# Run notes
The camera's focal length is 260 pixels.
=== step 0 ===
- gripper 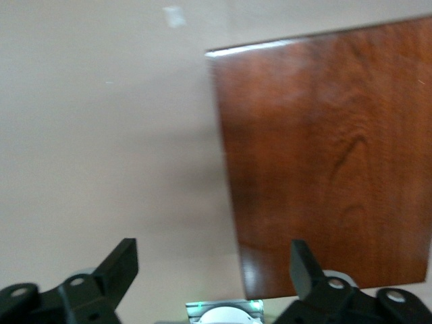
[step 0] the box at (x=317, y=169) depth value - 30.7 cm
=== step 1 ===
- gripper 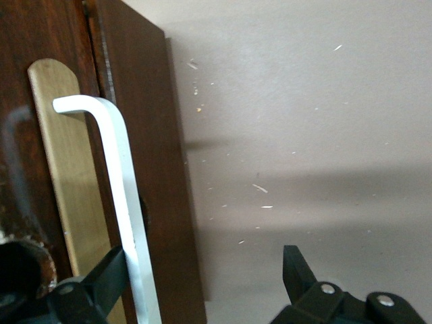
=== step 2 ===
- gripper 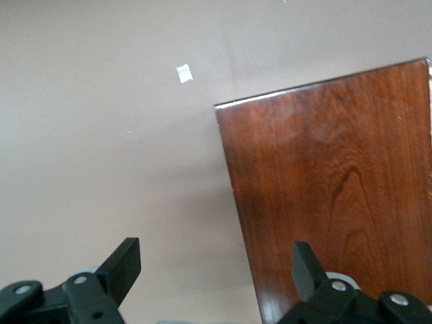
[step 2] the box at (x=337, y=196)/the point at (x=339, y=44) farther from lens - the point at (x=339, y=44)
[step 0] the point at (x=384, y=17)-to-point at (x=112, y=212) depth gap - 14.1 cm
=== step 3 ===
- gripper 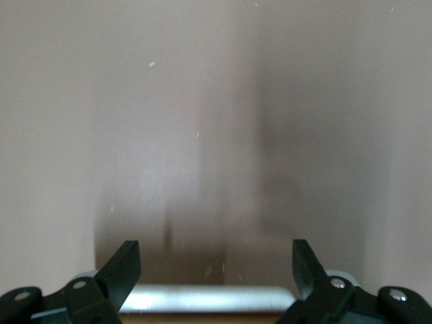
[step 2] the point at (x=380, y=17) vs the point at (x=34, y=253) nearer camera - the point at (x=380, y=17)
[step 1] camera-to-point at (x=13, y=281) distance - 11.6 cm
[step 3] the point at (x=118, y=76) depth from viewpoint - 25.9 cm
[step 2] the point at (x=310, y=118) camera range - 31.9 cm
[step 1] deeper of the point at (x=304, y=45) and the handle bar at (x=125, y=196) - the point at (x=304, y=45)
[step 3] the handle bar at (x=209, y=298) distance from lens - 22.0 cm
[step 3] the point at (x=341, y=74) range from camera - 26.1 cm
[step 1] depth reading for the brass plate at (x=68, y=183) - 13.5 cm
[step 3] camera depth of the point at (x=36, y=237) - 26.4 cm
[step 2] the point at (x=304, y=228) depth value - 35.2 cm
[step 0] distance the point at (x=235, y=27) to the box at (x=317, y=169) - 28.5 cm
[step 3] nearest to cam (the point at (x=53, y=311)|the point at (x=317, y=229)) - the point at (x=53, y=311)
